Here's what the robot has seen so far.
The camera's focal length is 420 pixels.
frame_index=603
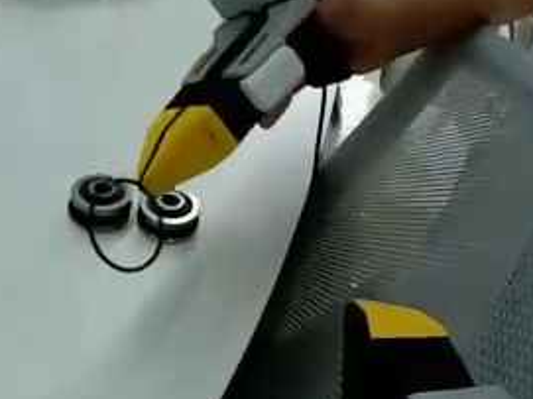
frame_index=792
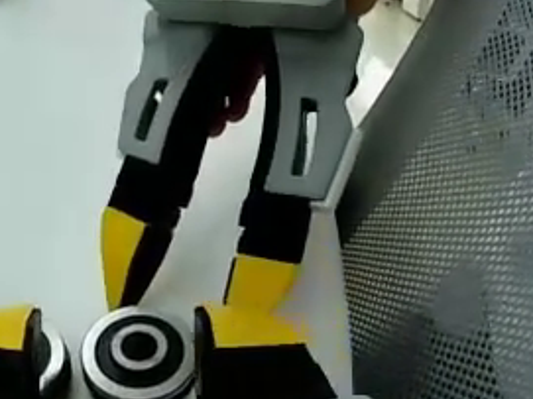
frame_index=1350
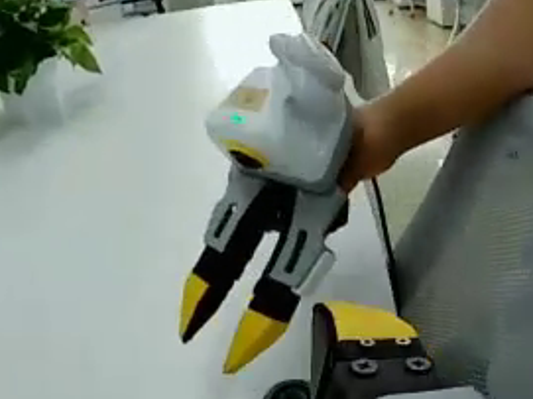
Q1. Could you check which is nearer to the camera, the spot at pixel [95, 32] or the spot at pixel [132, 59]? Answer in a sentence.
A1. It looks like the spot at pixel [132, 59] is nearer.

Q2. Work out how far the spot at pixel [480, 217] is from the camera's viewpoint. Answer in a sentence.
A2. It's 312 millimetres away.

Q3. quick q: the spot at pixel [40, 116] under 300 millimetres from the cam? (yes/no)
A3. no

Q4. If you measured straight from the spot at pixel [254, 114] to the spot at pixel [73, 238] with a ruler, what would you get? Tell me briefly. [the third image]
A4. Around 325 millimetres, point to point.

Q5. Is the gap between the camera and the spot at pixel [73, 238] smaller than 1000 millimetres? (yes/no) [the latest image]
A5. yes

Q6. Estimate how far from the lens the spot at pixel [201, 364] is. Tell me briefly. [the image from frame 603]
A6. Around 209 millimetres.

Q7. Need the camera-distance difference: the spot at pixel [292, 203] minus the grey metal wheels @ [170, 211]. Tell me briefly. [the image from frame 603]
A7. Approximately 76 millimetres.

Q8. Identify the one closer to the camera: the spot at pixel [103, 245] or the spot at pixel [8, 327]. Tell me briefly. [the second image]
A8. The spot at pixel [8, 327], by the look of it.

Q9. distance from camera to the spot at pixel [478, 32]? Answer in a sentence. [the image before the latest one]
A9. The camera is 198 millimetres from the spot at pixel [478, 32].

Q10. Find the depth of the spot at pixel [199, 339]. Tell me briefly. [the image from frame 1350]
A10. Depth: 336 millimetres.

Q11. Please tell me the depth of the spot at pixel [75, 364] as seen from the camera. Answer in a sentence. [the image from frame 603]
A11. I'd say 185 millimetres.

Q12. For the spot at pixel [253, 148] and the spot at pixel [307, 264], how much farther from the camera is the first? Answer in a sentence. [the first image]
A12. That's about 91 millimetres.

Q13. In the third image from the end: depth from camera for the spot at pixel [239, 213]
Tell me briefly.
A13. Depth: 316 millimetres.

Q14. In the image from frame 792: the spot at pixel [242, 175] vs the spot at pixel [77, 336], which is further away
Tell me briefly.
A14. The spot at pixel [242, 175], I'd say.

